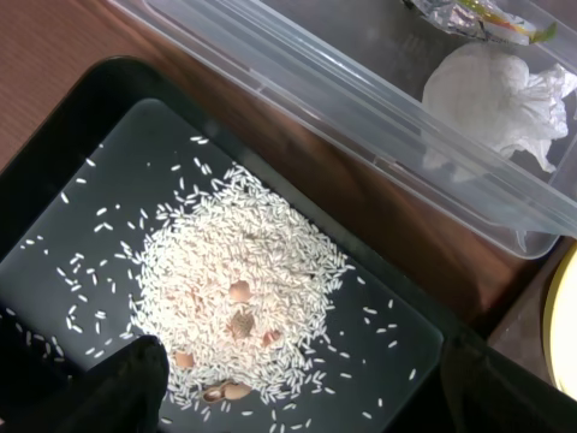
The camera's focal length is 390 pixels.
Measured in 3D, the distance from the point at (516, 46) to the point at (46, 345) is 33.6 centimetres.
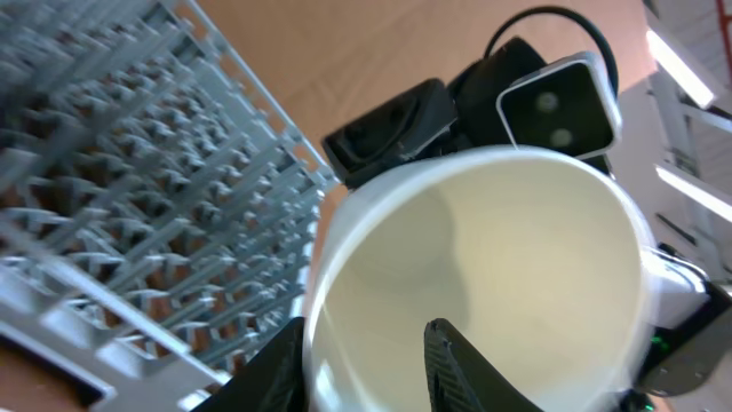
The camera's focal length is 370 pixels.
Measured in 3D, the distance from the point at (206, 318) to the point at (257, 192) is 24.4 centimetres.
